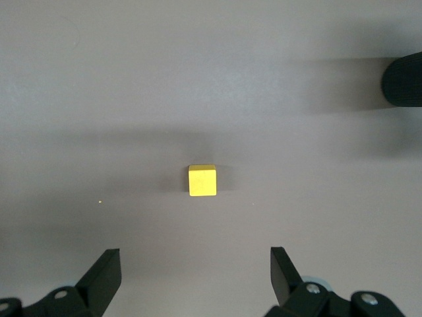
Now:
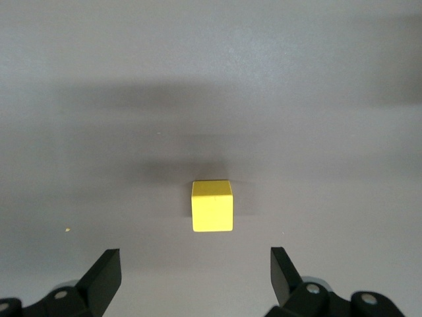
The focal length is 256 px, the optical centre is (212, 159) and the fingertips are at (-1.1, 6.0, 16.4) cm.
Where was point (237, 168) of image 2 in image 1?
[219, 156]
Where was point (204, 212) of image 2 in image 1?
[196, 181]
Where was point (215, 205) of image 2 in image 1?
[204, 176]
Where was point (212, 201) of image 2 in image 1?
[202, 174]
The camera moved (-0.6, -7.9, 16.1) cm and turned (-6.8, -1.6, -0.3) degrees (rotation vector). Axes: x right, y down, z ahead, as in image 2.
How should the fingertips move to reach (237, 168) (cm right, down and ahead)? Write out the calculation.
Same point in image 1: (219, 156)
Lens distortion: small
Corrected for the turn = (219, 156) rotated by (6.8, 1.6, 0.3) degrees = (226, 125)
Parallax in y = 125 - 168 = -43 px
Pixels from centre = 125 - 159 = -34 px
Depth = (focal length * move down - pixels from centre * move ahead) / parallax = (256 * (-7.9) - (-34) * 16.1) / (-43) = (-2022.4 - (-547.4)) / (-43) = -1475 / (-43) = 34.3 cm
Right of the camera = (x - centre x) * depth / focal length = (237 - 212) * 34.3 / 256 = 3.3 cm
Down from the camera = (y - centre y) * depth / focal length = (168 - 159) * 34.3 / 256 = 1.2 cm
Offset = (right, down, depth) - fingertips = (3.3, 1.2, 34.3) - (-1.1, 6.0, 16.4) = (4.4, -4.8, 17.9) cm
Is that point where the fingertips would close? no
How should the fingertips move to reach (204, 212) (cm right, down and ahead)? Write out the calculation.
Same point in image 1: (196, 181)
Lens distortion: small
Corrected for the turn = (196, 181) rotated by (6.8, 1.6, 0.3) degrees = (203, 150)
Parallax in y = 150 - 212 = -62 px
Pixels from centre = 150 - 159 = -9 px
Depth = (focal length * move down - pixels from centre * move ahead) / parallax = (256 * (-7.9) - (-9) * 16.1) / (-62) = (-2022.4 - (-144.9)) / (-62) = -1877.5 / (-62) = 30.3 cm
Right of the camera = (x - centre x) * depth / focal length = (204 - 212) * 30.3 / 256 = -0.9 cm
Down from the camera = (y - centre y) * depth / focal length = (212 - 159) * 30.3 / 256 = 6.3 cm
Offset = (right, down, depth) - fingertips = (-0.9, 6.3, 30.3) - (-1.1, 6.0, 16.4) = (0.2, 0.3, 13.9) cm
Is that point where the fingertips would close? no
